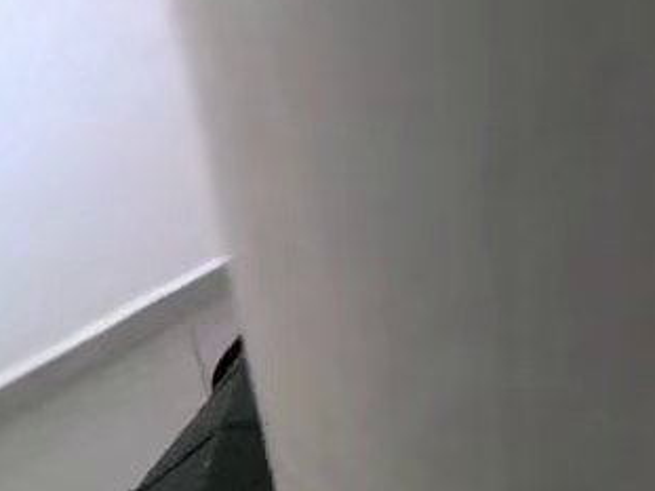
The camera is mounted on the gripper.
Determine whether pixel (561, 285) or pixel (268, 487) is closer to the camera.
1: pixel (561, 285)
2: pixel (268, 487)
1
From where this photo was taken, how far away is the leg at pixel (563, 201)? Roughly is fine.
5 cm
How far off is pixel (272, 15) from whoever took this picture?
1: 2 cm
2: 5 cm
2
How far back from the lens is pixel (517, 300)?
1: 5 cm
2: 8 cm
1
How far does the leg at pixel (563, 201) sit from pixel (268, 487)?
1: 4 cm
2: 2 cm
1
i need the depth for pixel (601, 114)
1: 12 cm
2: 4 cm
3: 7 cm
4: 3 cm
2
Give me the range from the camera to pixel (449, 205).
1: 5 cm
2: 23 cm
3: 10 cm
1
Where along the depth axis is pixel (592, 220), counting from the camera?
1: 3 cm
2: 2 cm
3: 1 cm
4: 4 cm
4
